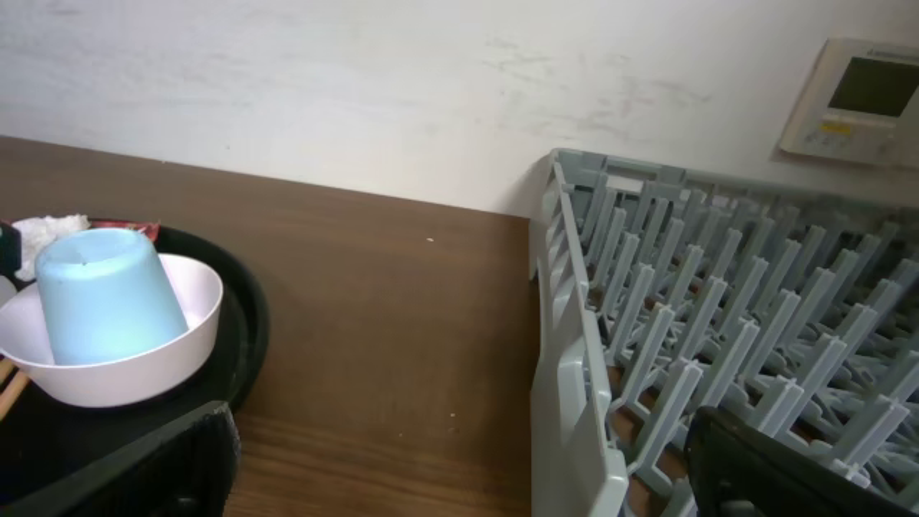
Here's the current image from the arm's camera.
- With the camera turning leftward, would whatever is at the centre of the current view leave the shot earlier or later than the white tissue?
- earlier
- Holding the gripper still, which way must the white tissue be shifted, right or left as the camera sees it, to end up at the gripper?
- right
